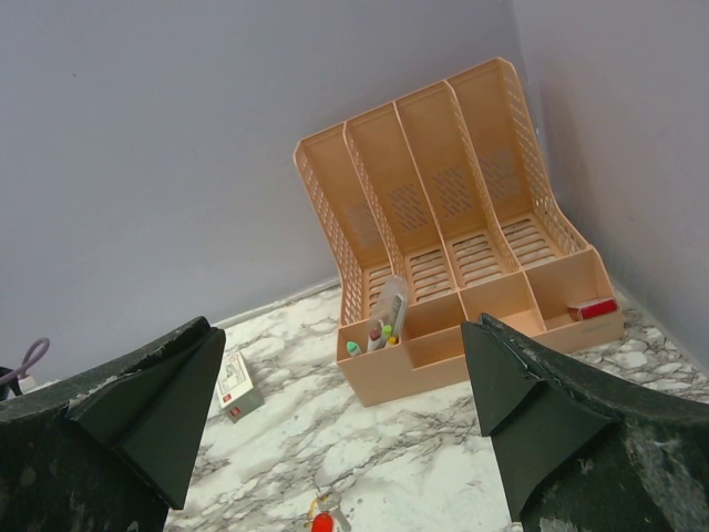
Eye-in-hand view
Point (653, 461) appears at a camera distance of 0.06 m.
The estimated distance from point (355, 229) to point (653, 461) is 0.71 m.
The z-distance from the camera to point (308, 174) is 0.67 m.
